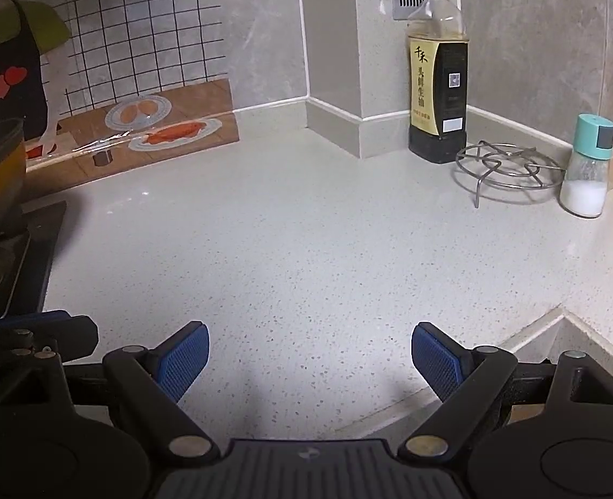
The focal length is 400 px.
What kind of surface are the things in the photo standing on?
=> They are standing on a pale, speckled kitchen countertop.
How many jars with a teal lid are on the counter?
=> Just one
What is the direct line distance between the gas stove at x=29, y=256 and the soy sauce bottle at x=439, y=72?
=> 596 millimetres
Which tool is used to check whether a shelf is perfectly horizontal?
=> A spirit level
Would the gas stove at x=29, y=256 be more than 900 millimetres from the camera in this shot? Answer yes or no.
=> No
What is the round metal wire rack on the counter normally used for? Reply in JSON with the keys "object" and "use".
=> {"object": "round metal wire rack", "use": "holding dishes above water for steaming, or supporting hot pots"}
